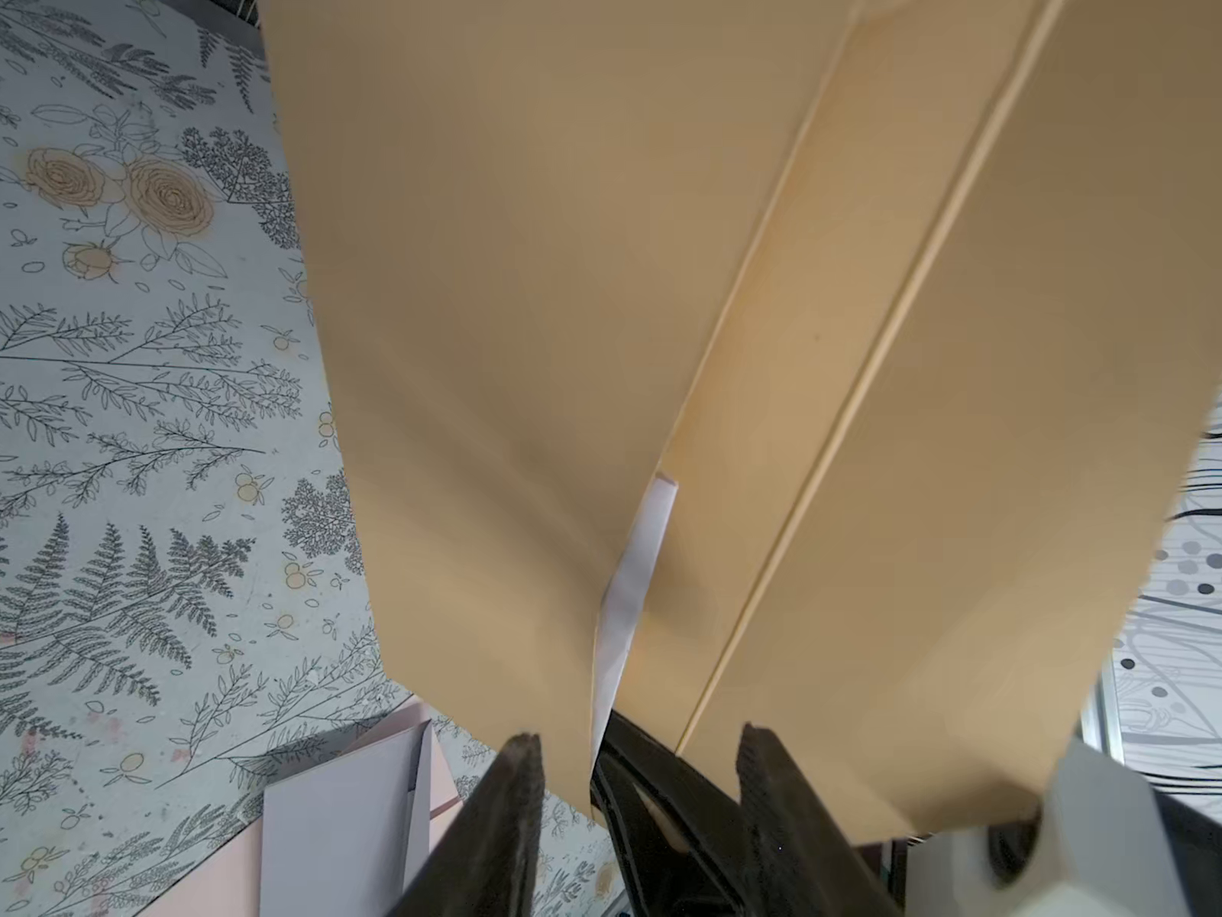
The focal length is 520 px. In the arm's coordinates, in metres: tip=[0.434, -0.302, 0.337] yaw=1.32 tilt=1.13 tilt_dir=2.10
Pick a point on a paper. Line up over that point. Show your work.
Paper: at (617, 647)
Spot straight below the gripper: (120, 648)
Offset right in the image: about 0.023 m
Offset up in the image: about 0.014 m
Image right, in the arm's axes = (cos(yaw), sin(yaw)) = (cos(1.32), sin(1.32)) = (0.248, 0.969)
Image up, in the arm's axes = (-sin(yaw), cos(yaw)) = (-0.969, 0.248)
Move = offset right * image right + offset up * image up = 0.023 * (0.248, 0.969) + 0.014 * (-0.969, 0.248) = (-0.008, 0.026) m
Goal = tip + move = (0.434, -0.302) + (-0.008, 0.026) = (0.426, -0.276) m
Distance to move = sqrt((-0.008)^2 + 0.026^2) = 0.027 m
Already lined up (within 0.02 m)? 0.027 >= 0.02, so no
